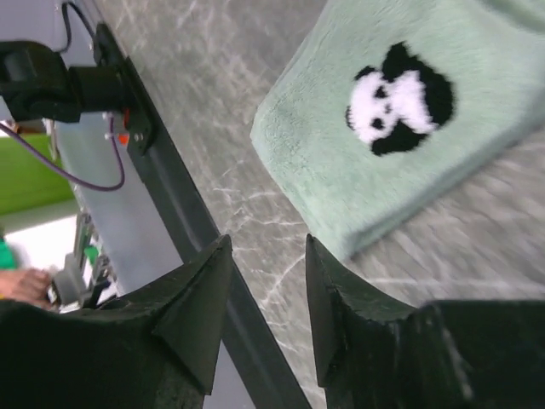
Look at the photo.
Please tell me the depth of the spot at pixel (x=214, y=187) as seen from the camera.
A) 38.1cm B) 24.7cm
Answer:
A
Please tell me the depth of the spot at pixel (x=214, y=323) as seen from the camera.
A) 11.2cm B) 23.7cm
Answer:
A
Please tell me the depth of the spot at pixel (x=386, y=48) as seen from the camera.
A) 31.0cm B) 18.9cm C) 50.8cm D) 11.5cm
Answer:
B
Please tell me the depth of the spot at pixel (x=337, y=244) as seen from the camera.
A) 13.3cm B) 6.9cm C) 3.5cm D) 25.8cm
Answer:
D
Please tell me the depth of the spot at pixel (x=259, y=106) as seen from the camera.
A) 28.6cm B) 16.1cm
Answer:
A
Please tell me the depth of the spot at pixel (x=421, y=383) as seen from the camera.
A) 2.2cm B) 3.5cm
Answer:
B
